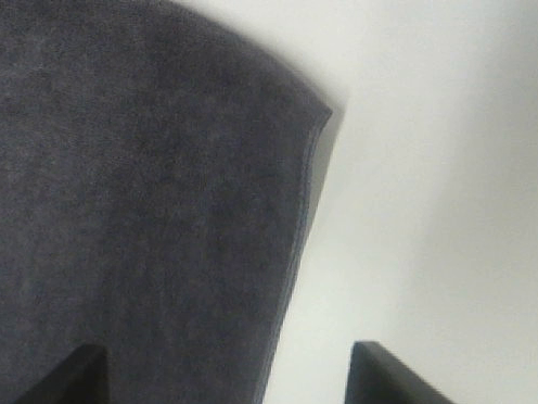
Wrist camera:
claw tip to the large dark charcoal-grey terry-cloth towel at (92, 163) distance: 0.20 meters
